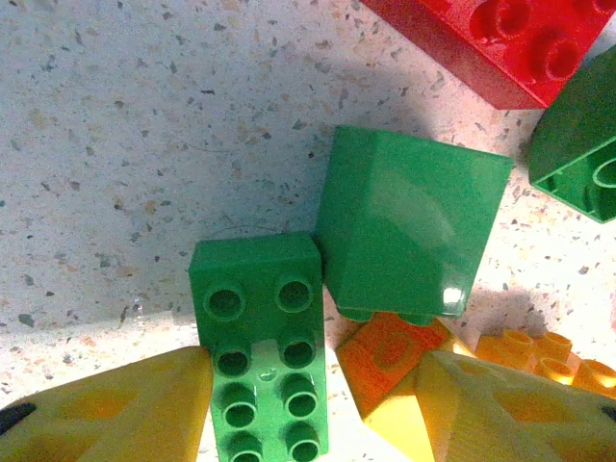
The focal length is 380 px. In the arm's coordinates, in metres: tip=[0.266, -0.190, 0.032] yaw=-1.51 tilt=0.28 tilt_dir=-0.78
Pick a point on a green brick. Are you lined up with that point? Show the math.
Green brick: pixel (257, 293)
Where the gripper would land: (310, 359)
Offset right in the image: about -0.013 m
Offset up in the image: about 0.019 m
Image right, in the arm's axes = (cos(yaw), sin(yaw)) = (cos(-1.51), sin(-1.51)) = (0.061, -0.998)
Image up, in the arm's axes = (-sin(yaw), cos(yaw)) = (0.998, 0.061)
Move = offset right * image right + offset up * image up = -0.013 * (0.061, -0.998) + 0.019 * (0.998, 0.061) = (0.018, 0.014) m
New position = tip + move = (0.266, -0.190) + (0.018, 0.014) = (0.284, -0.176) m
Distance to move = sqrt(0.018^2 + 0.014^2) = 0.023 m
Lined up (within 0.02 m)? 0.023 >= 0.02, so no
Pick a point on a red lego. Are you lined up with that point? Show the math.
Red lego: pixel (516, 50)
Where the gripper would land: (310, 359)
Offset right in the image: about 0.049 m
Offset up in the image: about 0.074 m
Image right, in the arm's axes = (cos(yaw), sin(yaw)) = (cos(-1.51), sin(-1.51)) = (0.061, -0.998)
Image up, in the arm's axes = (-sin(yaw), cos(yaw)) = (0.998, 0.061)
Move = offset right * image right + offset up * image up = 0.049 * (0.061, -0.998) + 0.074 * (0.998, 0.061) = (0.077, -0.044) m
New position = tip + move = (0.266, -0.190) + (0.077, -0.044) = (0.343, -0.234) m
Distance to move = sqrt(0.077^2 + (-0.044)^2) = 0.089 m
Lined up (within 0.02 m)? 0.089 >= 0.02, so no
